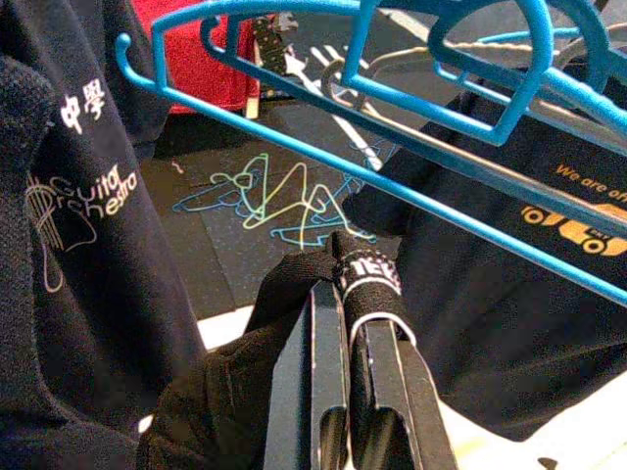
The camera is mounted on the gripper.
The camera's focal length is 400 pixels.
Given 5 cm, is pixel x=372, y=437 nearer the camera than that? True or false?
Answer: false
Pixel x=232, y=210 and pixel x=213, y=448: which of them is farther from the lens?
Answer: pixel x=232, y=210
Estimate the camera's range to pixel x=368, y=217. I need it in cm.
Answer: 57.2 cm
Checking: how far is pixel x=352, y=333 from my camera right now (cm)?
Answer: 8.2 cm
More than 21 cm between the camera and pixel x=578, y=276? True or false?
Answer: false
